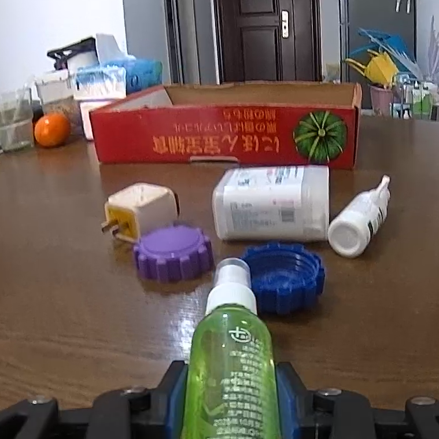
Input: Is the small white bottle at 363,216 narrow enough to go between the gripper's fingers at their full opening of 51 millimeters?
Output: yes
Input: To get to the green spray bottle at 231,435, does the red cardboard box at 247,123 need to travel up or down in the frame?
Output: down
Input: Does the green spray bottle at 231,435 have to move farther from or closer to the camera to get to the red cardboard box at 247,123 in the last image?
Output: farther
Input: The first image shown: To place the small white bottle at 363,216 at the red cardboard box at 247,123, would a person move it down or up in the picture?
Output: up
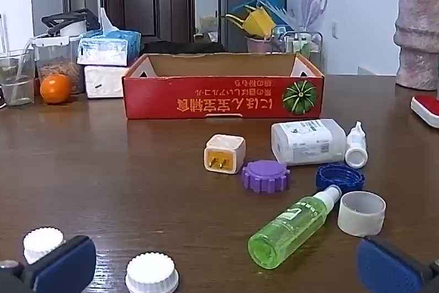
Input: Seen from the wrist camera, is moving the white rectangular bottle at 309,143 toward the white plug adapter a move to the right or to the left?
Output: left
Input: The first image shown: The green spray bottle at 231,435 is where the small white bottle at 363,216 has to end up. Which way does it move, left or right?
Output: left
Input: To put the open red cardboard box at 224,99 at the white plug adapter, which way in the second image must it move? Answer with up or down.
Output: down
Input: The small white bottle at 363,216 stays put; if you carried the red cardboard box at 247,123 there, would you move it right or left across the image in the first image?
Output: right
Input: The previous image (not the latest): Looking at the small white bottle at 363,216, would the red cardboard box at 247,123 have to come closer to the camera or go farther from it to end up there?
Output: closer
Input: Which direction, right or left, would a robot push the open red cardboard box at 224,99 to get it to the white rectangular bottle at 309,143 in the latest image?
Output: right
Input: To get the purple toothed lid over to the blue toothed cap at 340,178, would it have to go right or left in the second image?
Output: right
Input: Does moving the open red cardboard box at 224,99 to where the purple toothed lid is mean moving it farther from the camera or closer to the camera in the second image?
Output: closer
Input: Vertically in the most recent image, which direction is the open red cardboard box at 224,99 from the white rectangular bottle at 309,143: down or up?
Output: up
